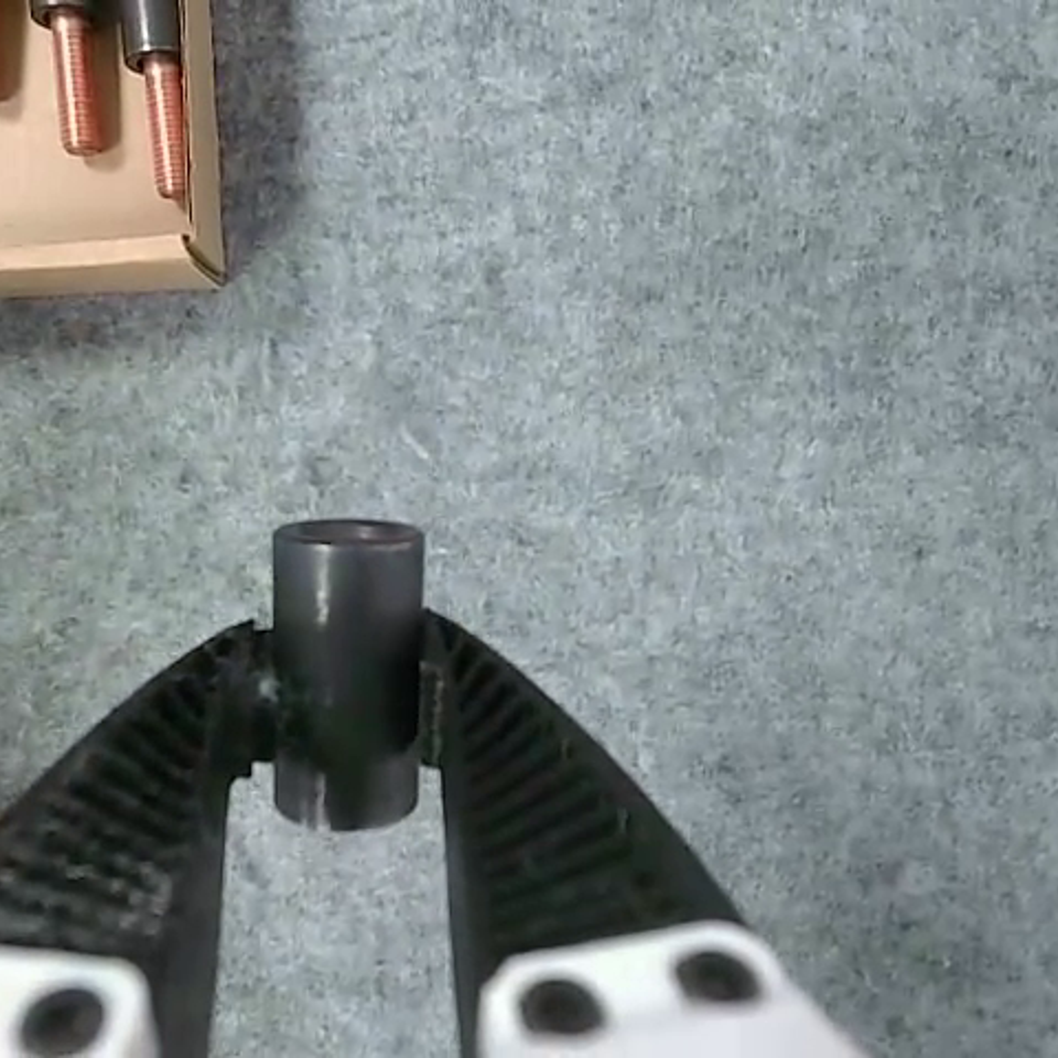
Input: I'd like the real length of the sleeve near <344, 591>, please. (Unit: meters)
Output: I make the sleeve near <344, 591> about 0.039 m.
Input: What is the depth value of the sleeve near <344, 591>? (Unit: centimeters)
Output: 12.2 cm.
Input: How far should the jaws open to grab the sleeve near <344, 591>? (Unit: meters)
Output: It measures about 0.018 m.
